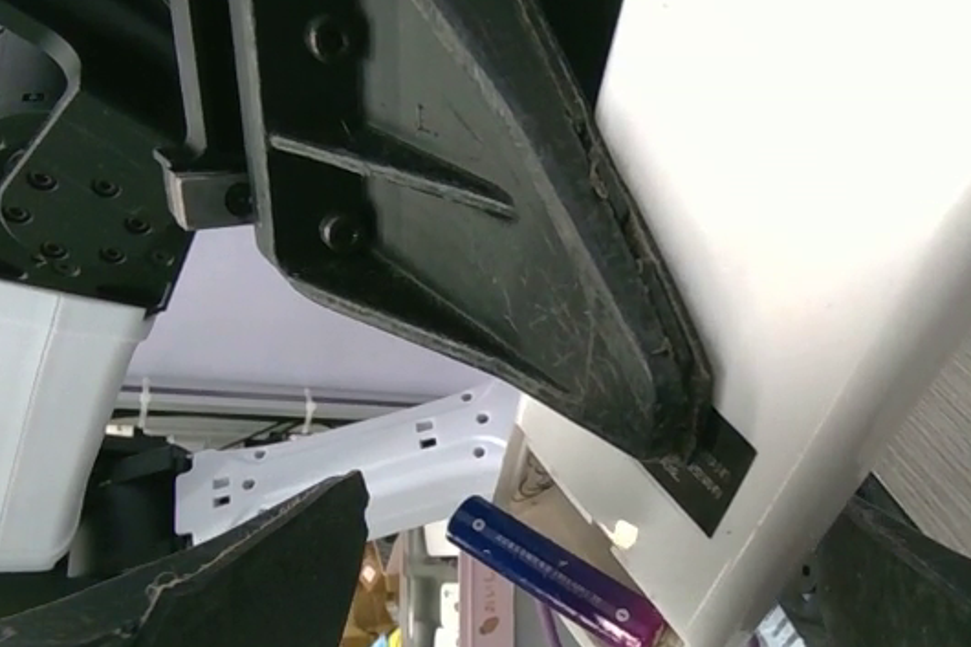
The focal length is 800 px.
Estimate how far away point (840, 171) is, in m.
0.075
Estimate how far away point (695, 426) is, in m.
0.096
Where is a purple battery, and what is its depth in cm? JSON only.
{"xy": [524, 556], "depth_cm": 13.9}
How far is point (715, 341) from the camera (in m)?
0.093
